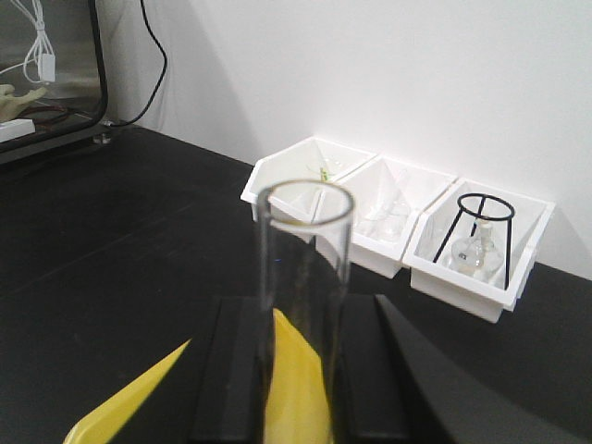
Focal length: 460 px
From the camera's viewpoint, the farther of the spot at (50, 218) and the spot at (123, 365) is the spot at (50, 218).
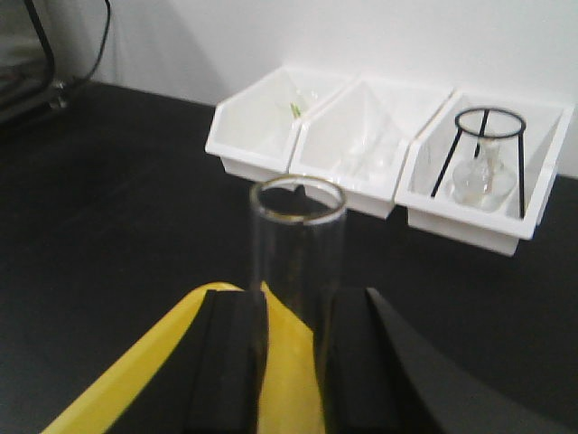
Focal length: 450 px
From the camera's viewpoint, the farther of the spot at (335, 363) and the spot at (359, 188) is the spot at (359, 188).
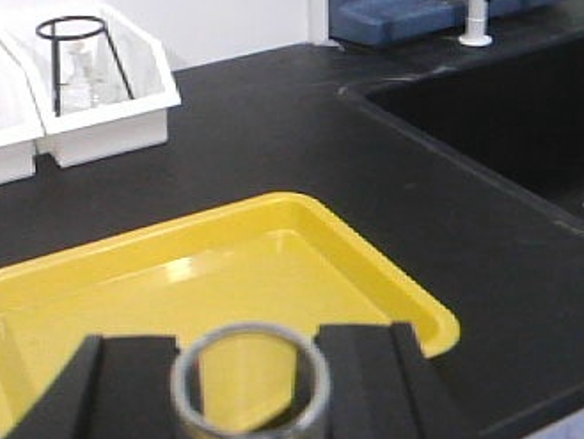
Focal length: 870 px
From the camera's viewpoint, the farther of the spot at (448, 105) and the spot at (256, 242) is the spot at (448, 105).
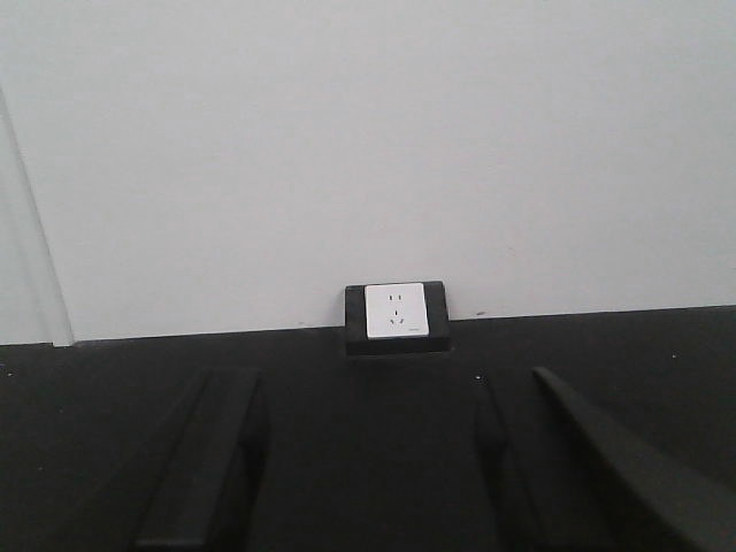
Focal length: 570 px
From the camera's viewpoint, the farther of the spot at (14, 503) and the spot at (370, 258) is the spot at (370, 258).
